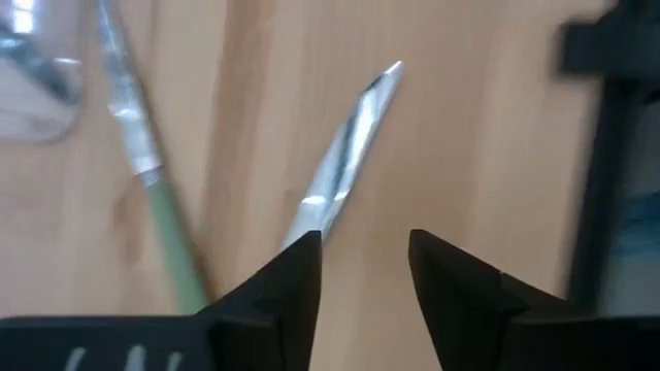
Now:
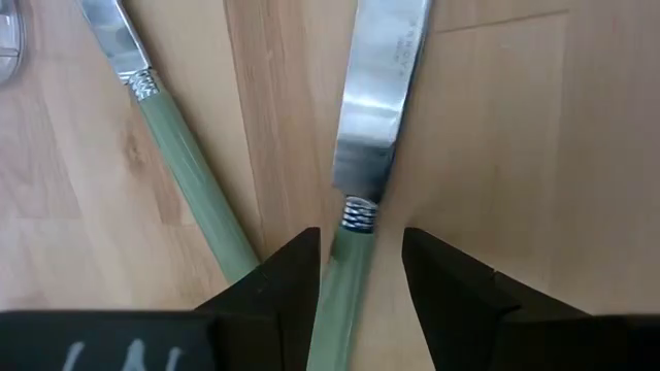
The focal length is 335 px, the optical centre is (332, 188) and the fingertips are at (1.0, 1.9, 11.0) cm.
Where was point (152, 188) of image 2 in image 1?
[125, 239]
